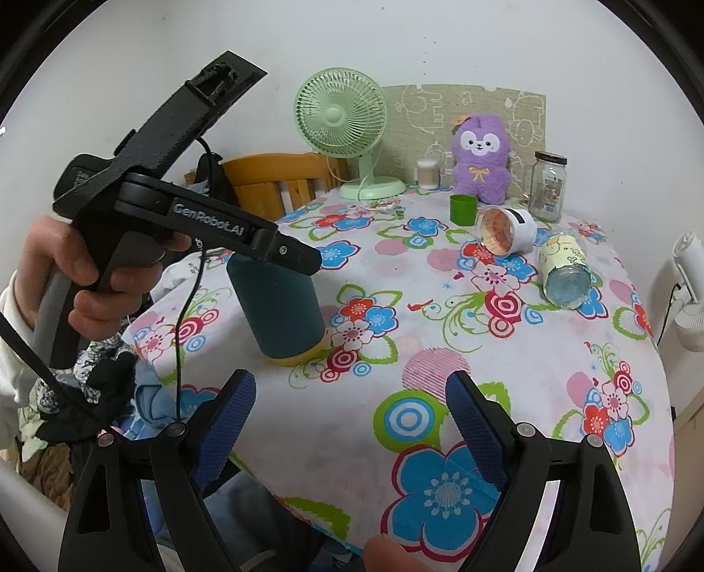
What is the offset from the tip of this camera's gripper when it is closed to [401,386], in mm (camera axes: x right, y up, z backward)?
(41, -35, -83)

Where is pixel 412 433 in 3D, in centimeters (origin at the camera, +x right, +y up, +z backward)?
(4.6, -9.7, -17.8)

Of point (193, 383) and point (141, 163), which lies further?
point (193, 383)

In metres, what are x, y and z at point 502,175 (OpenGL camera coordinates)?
(0.334, 0.274, -0.481)

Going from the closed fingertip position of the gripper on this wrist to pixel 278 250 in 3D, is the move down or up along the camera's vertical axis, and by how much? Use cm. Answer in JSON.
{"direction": "up", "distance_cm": 6.5}

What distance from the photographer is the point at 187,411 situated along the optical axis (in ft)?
0.691

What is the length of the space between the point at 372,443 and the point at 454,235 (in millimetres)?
358

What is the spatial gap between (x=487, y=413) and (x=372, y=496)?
11.5 centimetres

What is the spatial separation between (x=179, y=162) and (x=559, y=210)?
64.43 inches

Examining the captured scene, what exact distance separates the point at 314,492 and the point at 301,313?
0.457 feet

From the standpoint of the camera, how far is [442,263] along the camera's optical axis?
0.350m

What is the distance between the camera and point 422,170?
24.29 inches

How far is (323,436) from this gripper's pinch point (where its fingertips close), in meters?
0.089

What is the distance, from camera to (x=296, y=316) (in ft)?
0.711

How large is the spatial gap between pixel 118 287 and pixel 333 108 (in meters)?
0.530

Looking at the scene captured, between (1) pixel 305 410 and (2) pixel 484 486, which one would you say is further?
(1) pixel 305 410

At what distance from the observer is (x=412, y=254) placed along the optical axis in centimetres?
38.0

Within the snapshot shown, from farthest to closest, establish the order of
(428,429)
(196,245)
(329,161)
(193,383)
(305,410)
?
(196,245), (329,161), (193,383), (305,410), (428,429)

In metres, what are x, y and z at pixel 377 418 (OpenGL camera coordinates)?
(0.021, -0.090, -0.193)

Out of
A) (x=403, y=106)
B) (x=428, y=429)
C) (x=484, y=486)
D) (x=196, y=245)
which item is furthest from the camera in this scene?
(x=196, y=245)

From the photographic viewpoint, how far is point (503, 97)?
42.6 centimetres

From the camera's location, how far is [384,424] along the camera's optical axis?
187 mm

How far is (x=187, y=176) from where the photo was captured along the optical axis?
1152 mm

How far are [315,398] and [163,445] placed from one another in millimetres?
163

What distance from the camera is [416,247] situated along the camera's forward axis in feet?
1.301

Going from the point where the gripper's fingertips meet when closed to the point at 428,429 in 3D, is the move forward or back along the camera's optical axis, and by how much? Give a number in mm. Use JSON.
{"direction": "forward", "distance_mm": 49}
